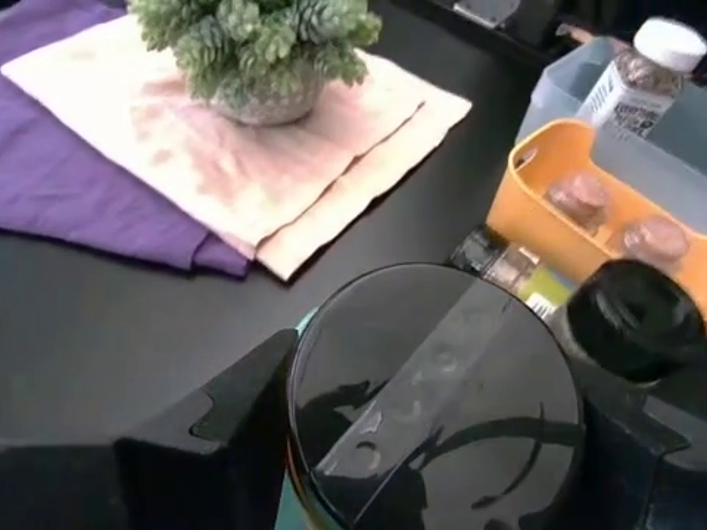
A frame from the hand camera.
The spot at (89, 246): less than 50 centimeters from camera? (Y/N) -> Y
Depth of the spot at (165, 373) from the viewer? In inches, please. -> It's 9.0 inches away.
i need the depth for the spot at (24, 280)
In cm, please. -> Maybe 24.1 centimeters.
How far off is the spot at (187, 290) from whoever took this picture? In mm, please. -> It's 259 millimeters away.
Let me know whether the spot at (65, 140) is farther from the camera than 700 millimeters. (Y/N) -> N
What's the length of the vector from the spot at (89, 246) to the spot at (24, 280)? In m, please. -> Just about 0.035 meters.
